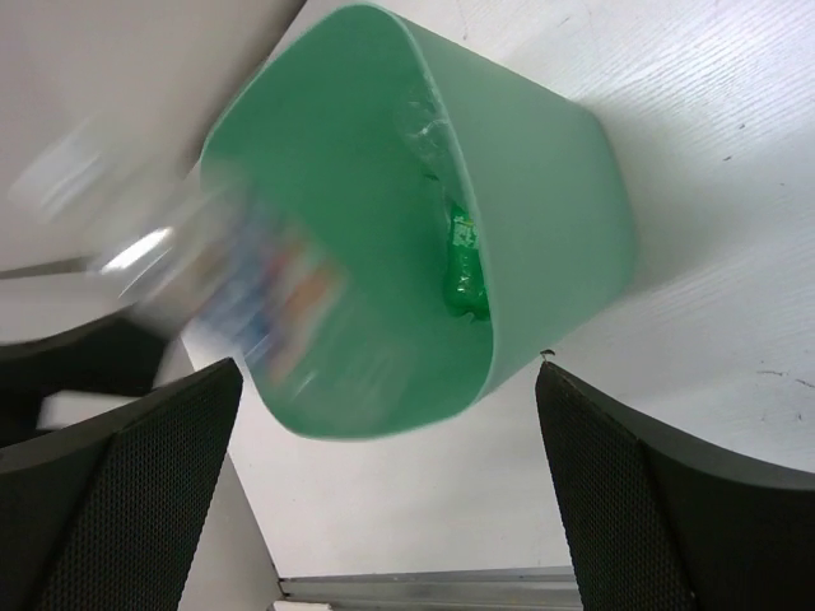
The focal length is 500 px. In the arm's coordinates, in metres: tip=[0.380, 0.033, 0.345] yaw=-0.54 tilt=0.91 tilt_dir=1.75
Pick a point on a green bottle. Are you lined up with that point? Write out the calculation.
Green bottle: pixel (465, 292)
Going straight down, the gripper lands at: (668, 257)
Gap right in the image ≈ -0.159 m
Gap up in the image ≈ -0.044 m
Image right, in the arm's axes = (cos(yaw), sin(yaw)) = (cos(-0.54), sin(-0.54)) = (0.858, -0.514)
Image up, in the arm's axes = (-sin(yaw), cos(yaw)) = (0.514, 0.858)
Move = gap right × image right + gap up × image up = -0.159 × (0.858, -0.514) + (-0.044) × (0.514, 0.858) = (-0.159, 0.044) m
New position = tip + move = (0.380, 0.033) + (-0.159, 0.044) = (0.221, 0.077) m
Distance to move = √((-0.159)² + 0.044²) = 0.165 m
Lined up (within 0.02 m)? 0.165 ≥ 0.02, so no
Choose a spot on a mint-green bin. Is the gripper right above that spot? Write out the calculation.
Mint-green bin: pixel (310, 130)
Going straight down, the gripper lands at: (668, 257)
Gap right in the image ≈ -0.186 m
Gap up in the image ≈ 0.089 m
Image right, in the arm's axes = (cos(yaw), sin(yaw)) = (cos(-0.54), sin(-0.54)) = (0.858, -0.514)
Image up, in the arm's axes = (-sin(yaw), cos(yaw)) = (0.514, 0.858)
Move = gap right × image right + gap up × image up = -0.186 × (0.858, -0.514) + 0.089 × (0.514, 0.858) = (-0.114, 0.172) m
New position = tip + move = (0.380, 0.033) + (-0.114, 0.172) = (0.266, 0.205) m
Distance to move = √((-0.114)² + 0.172²) = 0.206 m
Lined up (within 0.02 m)? 0.206 ≥ 0.02, so no
